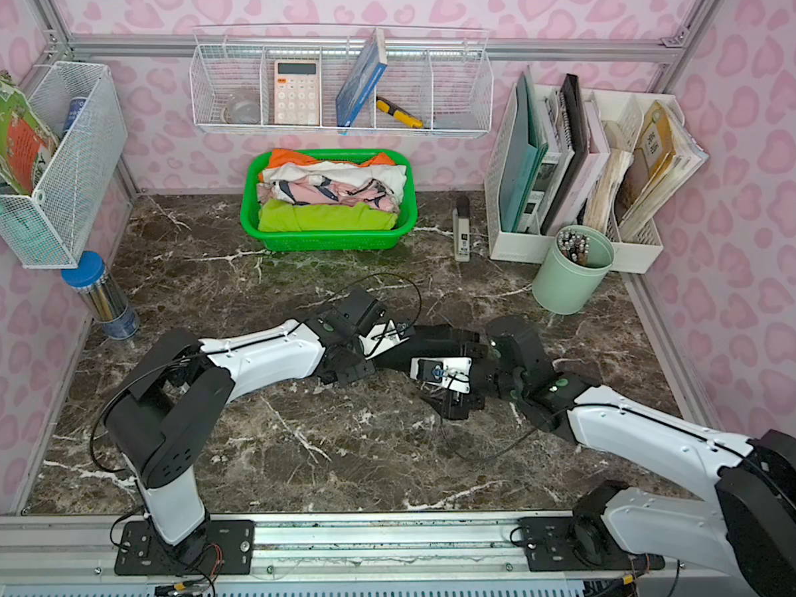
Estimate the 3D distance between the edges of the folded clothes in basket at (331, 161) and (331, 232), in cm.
16.9
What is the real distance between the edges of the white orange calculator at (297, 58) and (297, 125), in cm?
12.9
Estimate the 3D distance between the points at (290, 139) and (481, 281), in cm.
54.0
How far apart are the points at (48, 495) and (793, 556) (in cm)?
94.8
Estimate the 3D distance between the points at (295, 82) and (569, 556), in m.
0.910
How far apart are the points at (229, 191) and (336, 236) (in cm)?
35.2
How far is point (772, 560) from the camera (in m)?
0.413
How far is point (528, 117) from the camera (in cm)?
92.1
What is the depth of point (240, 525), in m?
0.765
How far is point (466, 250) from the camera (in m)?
1.083
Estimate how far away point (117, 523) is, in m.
0.744
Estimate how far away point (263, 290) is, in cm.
105.5
